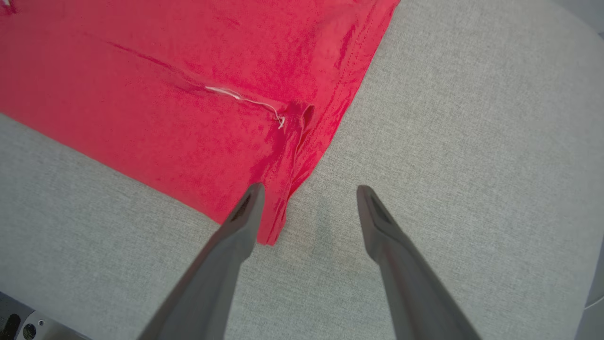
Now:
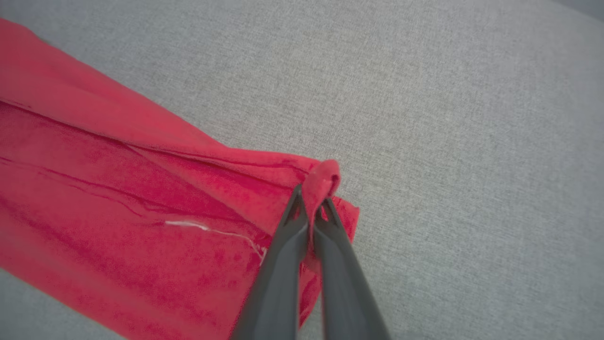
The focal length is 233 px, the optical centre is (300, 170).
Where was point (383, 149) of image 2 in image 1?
[347, 153]
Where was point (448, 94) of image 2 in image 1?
[413, 102]
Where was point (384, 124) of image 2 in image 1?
[351, 130]
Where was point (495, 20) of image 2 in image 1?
[475, 22]
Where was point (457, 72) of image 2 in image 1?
[425, 79]
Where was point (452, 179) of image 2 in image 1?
[403, 181]
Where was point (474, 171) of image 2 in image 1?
[423, 175]
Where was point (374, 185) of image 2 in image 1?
[337, 185]
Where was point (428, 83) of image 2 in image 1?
[397, 91]
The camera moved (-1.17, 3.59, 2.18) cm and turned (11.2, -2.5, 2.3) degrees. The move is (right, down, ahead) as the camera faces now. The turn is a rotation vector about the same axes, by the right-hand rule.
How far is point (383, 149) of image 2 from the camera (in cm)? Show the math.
In image 1: (347, 153)
Lens distortion: small
With the camera's turn undone = (347, 153) rotated by (-11.2, 2.5, -2.3) degrees = (358, 197)
Shift in y = 197 - 149 = 48 px
Pixels from centre = 197 - 170 = 27 px
Depth = (focal length * move down - pixels from centre * move ahead) / shift = (233 * 3.59 - 27 * 2.18) / 48 = (836.47 - 58.86) / 48 = 777.61 / 48 = 16.2 cm
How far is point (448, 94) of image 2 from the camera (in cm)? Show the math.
In image 1: (413, 102)
Lens distortion: small
With the camera's turn undone = (413, 102) rotated by (-11.2, 2.5, -2.3) degrees = (419, 144)
Shift in y = 144 - 94 = 50 px
Pixels from centre = 144 - 170 = -26 px
Depth = (focal length * move down - pixels from centre * move ahead) / shift = (233 * 3.59 - (-26) * 2.18) / 50 = (836.47 - (-56.68)) / 50 = 893.15 / 50 = 17.9 cm
